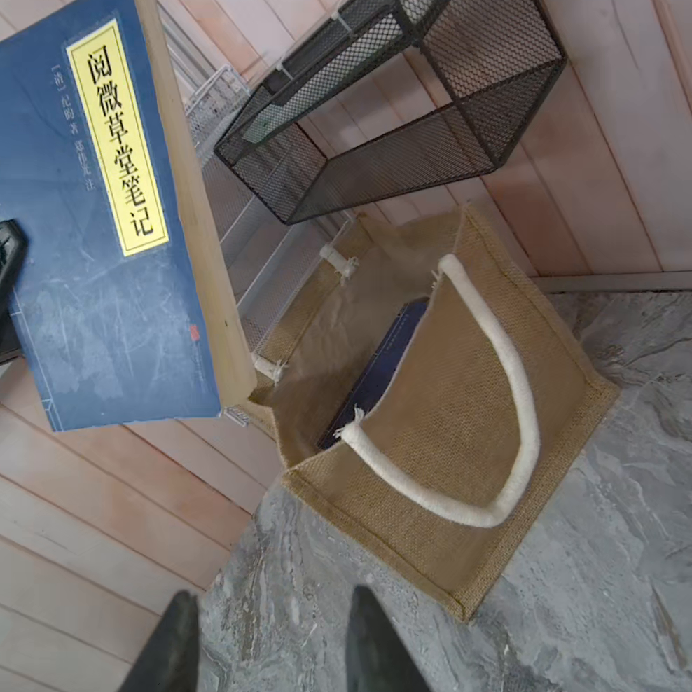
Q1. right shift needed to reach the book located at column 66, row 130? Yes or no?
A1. No

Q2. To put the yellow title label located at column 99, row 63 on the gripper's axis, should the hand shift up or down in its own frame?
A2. The gripper should go up.

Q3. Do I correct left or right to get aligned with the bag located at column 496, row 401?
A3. Right, no doubt.

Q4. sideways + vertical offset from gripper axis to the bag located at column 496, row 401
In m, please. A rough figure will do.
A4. It's 0.18 meters to the right and 0.13 meters down.

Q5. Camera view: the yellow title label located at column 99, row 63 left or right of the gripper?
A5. Pretty sure it's left.

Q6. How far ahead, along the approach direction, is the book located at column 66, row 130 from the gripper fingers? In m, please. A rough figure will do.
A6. Estimated 0.17 meters.

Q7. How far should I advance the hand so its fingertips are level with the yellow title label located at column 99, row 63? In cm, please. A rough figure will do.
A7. About 17 centimeters, forward only.

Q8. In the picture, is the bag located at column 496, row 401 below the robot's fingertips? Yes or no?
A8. No.

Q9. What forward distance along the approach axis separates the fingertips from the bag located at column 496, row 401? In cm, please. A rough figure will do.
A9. Something like 28 centimeters.

